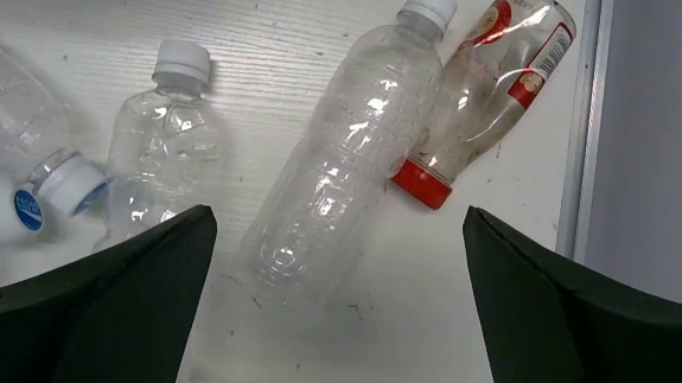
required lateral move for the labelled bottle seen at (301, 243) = left
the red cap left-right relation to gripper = right
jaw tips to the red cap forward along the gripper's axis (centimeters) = 9
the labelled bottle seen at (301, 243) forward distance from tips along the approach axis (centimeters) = 5
